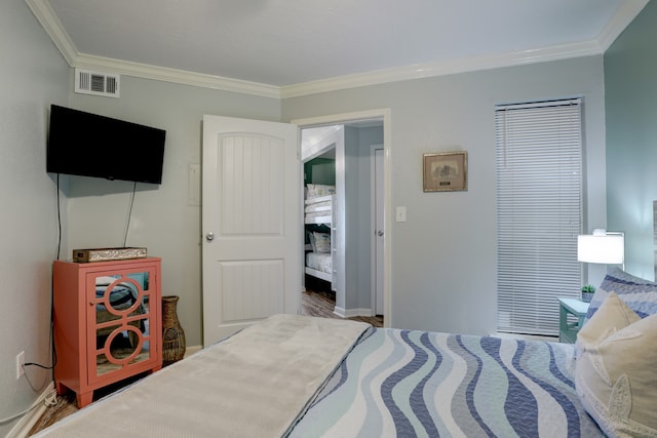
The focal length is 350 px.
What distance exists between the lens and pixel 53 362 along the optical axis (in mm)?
2199

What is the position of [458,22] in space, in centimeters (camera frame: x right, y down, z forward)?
(82, -124, 218)

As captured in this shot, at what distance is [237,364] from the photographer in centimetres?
120

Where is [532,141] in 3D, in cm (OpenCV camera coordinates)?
(153, -58, 259)

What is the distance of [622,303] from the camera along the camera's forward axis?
42.9 inches

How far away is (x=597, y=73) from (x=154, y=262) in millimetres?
3353

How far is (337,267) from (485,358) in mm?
3085

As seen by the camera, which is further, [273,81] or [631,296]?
[273,81]

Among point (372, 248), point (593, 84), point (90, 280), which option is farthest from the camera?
point (372, 248)

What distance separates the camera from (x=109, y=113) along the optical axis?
8.86ft

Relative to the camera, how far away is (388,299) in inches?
113

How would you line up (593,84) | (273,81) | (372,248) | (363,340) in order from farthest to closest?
1. (372,248)
2. (273,81)
3. (593,84)
4. (363,340)

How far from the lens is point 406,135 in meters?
2.85

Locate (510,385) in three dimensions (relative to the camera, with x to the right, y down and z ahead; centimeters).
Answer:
(57, 52, 107)

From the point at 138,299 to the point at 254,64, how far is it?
1949mm

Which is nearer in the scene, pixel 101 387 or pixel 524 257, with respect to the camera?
pixel 101 387

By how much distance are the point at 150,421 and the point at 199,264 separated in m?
2.20

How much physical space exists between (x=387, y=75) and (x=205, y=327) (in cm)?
257

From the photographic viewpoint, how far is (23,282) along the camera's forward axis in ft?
6.07

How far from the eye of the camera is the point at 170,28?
7.35 ft

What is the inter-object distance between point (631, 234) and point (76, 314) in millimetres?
3278

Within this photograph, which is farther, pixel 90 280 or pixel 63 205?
pixel 63 205

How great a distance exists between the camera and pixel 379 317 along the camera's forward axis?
161 inches
